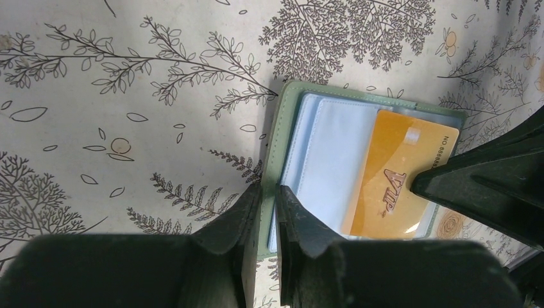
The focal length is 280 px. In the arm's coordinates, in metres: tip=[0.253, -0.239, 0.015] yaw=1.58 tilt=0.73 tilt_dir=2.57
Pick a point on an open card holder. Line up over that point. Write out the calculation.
Open card holder: at (283, 135)
Going straight down, the gripper lands at: (264, 187)
Error right in the image ≈ 0.009 m
Error up in the image ≈ 0.030 m
Image right, in the arm's axes = (cos(yaw), sin(yaw)) = (cos(1.58), sin(1.58)) = (-0.009, 1.000)
Image up, in the arm's axes = (-sin(yaw), cos(yaw)) = (-1.000, -0.009)
Move = error right × image right + error up × image up = 0.009 × (-0.009, 1.000) + 0.030 × (-1.000, -0.009) = (-0.030, 0.009) m
Target = tip + move = (0.253, -0.239) + (-0.030, 0.009) = (0.223, -0.230) m
Length of the move = √((-0.030)² + 0.009²) = 0.031 m
Lined up before the move (within 0.02 m)? 0.031 ≥ 0.02, so no
